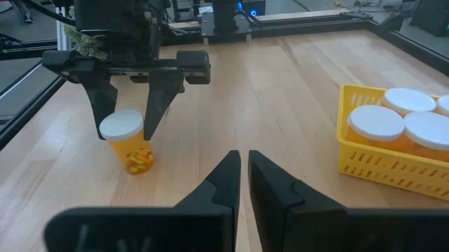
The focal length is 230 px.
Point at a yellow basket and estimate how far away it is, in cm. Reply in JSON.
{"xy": [415, 173], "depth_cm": 20.5}
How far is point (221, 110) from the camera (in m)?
0.36
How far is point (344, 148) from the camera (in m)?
0.22
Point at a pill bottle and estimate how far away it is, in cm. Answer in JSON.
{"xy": [122, 125], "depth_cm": 23.7}
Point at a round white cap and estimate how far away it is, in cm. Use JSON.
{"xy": [407, 101], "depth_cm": 23.5}
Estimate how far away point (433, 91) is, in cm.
36.1
